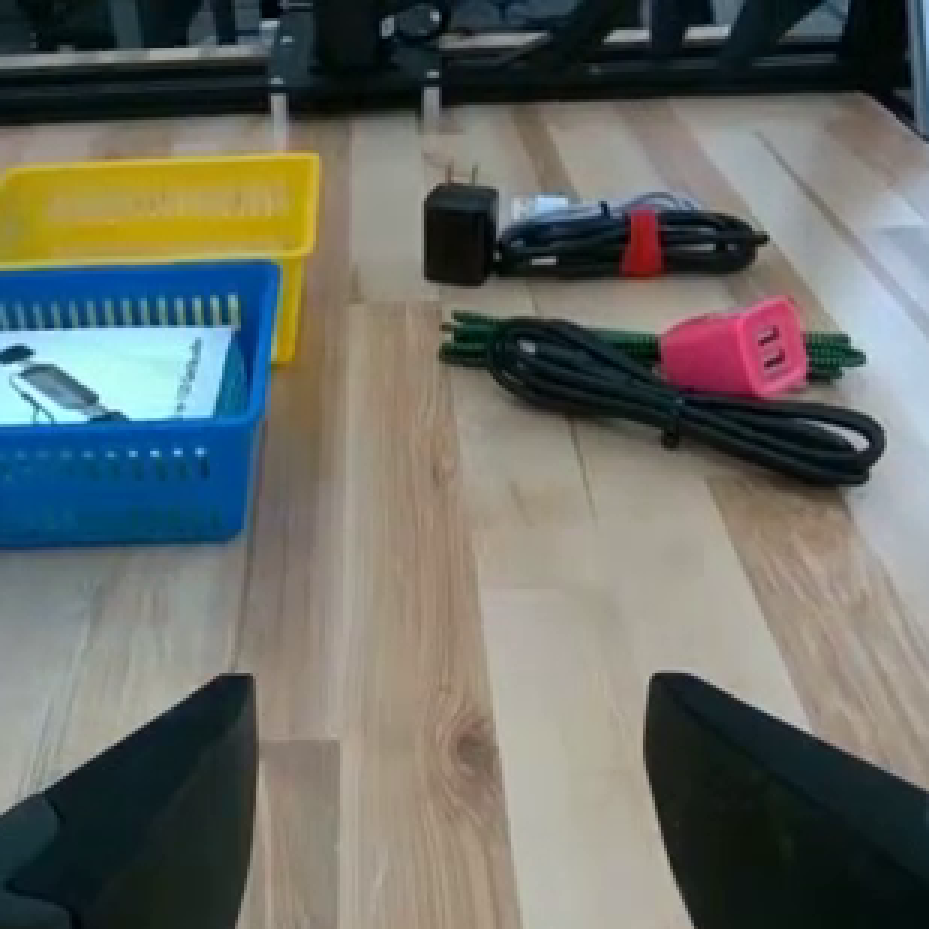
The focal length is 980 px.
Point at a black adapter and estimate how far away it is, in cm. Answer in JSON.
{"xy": [464, 205], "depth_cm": 46.3}
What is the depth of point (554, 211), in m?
0.489
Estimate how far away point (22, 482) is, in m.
0.314
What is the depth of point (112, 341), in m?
0.375
